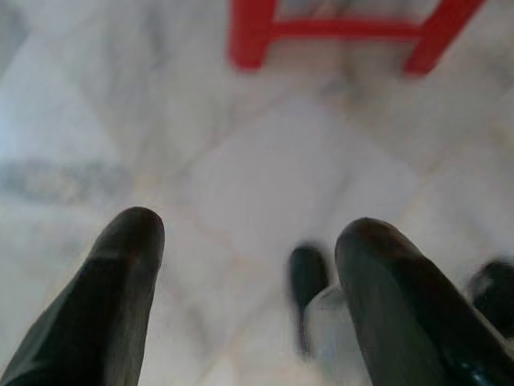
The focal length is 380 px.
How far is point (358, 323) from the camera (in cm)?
9.0
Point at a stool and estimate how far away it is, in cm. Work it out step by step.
Pixel: (254, 27)
Endpoints: (229, 37), (455, 37)
Size in the image = 455 − 229 = 226 px
Physical size ≈ 33.6 cm
Depth = focal length × physical size / size in the image = 380 × 33.6 / 226 = 56.5 cm
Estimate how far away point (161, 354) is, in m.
0.664
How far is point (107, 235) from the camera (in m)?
0.088
